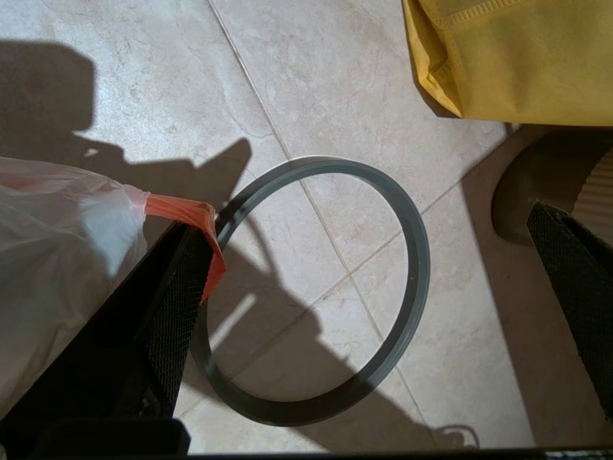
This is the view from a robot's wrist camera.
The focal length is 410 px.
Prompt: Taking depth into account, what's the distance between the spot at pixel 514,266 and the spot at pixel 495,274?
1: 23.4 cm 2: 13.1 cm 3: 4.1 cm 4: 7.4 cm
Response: 3

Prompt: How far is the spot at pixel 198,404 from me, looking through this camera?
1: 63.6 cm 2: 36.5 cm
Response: 2

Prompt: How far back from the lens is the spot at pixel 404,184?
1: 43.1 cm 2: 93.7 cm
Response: 1

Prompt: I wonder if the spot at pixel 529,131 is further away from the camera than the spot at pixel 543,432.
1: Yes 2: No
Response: 2

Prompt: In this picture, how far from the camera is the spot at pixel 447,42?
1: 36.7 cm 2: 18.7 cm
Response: 1

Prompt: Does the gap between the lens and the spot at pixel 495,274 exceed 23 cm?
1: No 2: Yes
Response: 2

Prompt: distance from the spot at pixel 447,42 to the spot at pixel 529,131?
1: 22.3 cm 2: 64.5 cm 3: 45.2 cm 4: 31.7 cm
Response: 1

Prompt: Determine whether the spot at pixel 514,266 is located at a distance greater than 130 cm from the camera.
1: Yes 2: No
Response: 2

